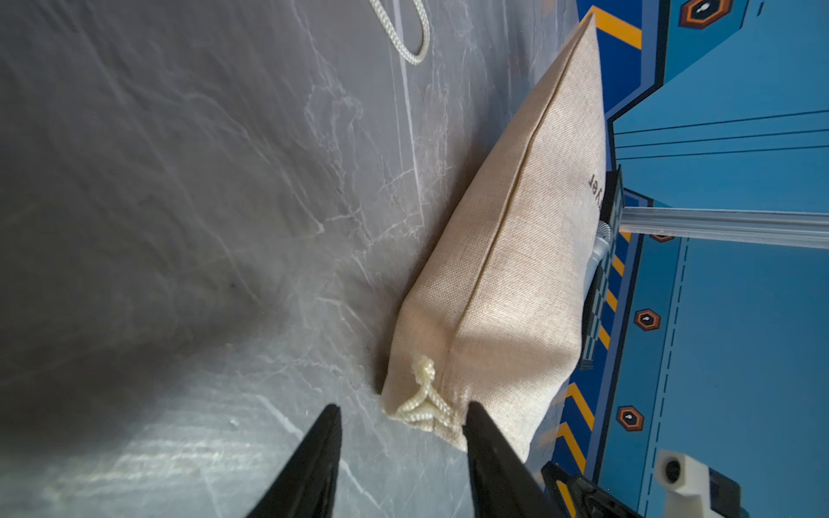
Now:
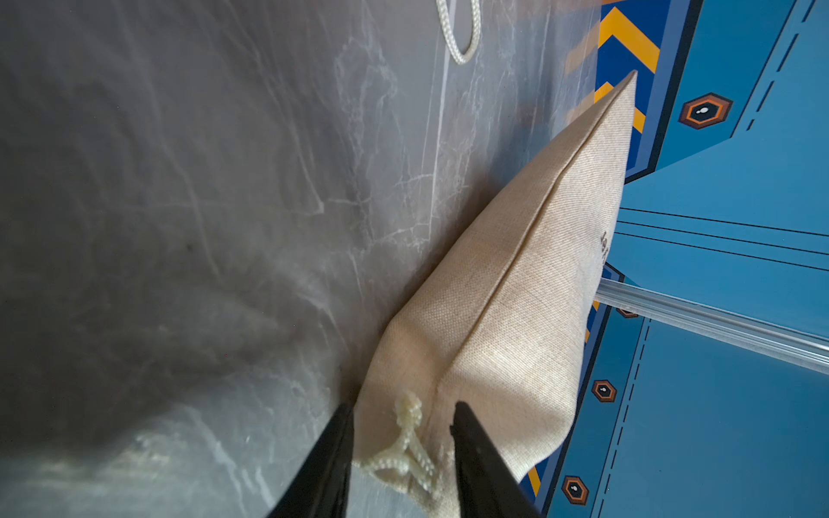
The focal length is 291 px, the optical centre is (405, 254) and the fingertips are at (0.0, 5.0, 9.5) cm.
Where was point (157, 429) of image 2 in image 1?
[242, 414]
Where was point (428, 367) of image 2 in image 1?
[439, 334]
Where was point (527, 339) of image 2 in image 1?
[522, 292]
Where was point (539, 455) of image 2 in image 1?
[547, 387]
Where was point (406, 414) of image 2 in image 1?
[422, 372]
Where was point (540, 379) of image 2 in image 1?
[542, 324]
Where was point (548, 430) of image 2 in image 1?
[554, 365]
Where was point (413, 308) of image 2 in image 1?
[420, 288]
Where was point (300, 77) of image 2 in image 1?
[280, 135]
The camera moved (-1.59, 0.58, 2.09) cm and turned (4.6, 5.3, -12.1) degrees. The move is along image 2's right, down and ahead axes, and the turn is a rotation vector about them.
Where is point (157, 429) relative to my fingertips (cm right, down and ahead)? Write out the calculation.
Match in image 1: (242, 414)
Lens distortion: small, but non-square pixels can throw off triangulation
Depth ~ 7.7 cm
Right of the camera ~ -6.6 cm
Down from the camera ~ 4.4 cm
Offset = (right, down, depth) - fingertips = (-6.6, 4.4, 7.7) - (0.0, 5.0, 9.5) = (-6.6, -0.6, -1.8) cm
Between the fingers? no
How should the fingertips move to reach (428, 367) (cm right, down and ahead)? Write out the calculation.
Match in image 1: (439, 334)
Lens distortion: small
Without the rotation = (439, 334) rotated by (-4.6, -5.3, 12.1) degrees = (392, 362)
Shift in x = 392 - 428 = -36 px
Pixels from centre = 392 - 405 = -13 px
Depth = (focal length * move right - pixels from centre * move ahead) / shift = (291 * (-1.59) - (-13) * 2.09) / (-36) = (-462.69 - (-27.17)) / (-36) = -435.52 / (-36) = 12.1 cm
Right of the camera ~ 0.9 cm
Down from the camera ~ 4.4 cm
Offset = (right, down, depth) - fingertips = (0.9, 4.4, 12.1) - (0.0, 5.0, 9.5) = (0.9, -0.6, 2.6) cm
Between the fingers? no
